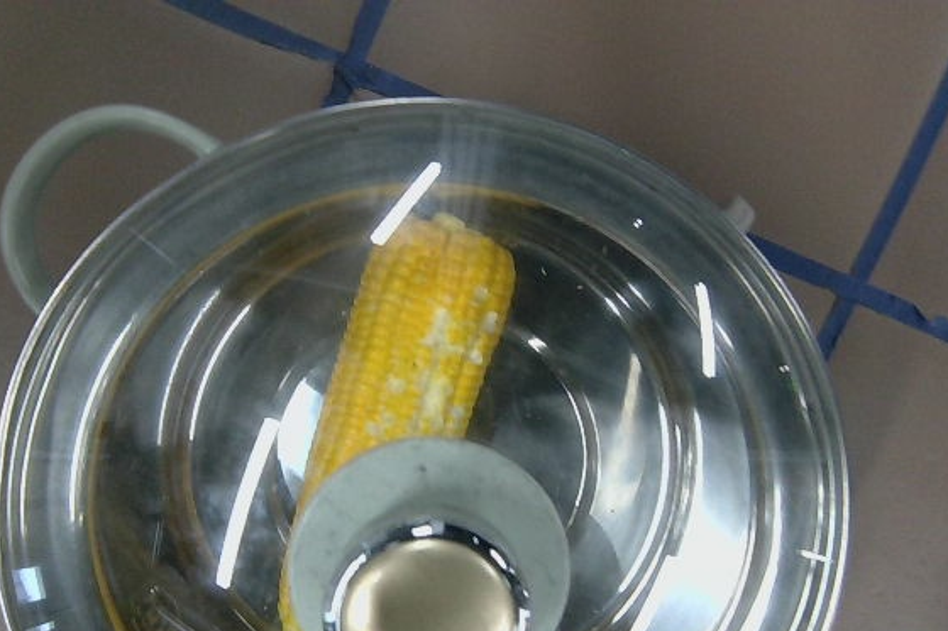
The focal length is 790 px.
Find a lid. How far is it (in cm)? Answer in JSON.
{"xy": [654, 393], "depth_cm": 29.5}
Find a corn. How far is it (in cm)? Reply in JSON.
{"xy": [435, 295], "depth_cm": 26.3}
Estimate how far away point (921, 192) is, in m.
0.388
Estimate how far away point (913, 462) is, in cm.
40.6
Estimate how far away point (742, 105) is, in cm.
38.0
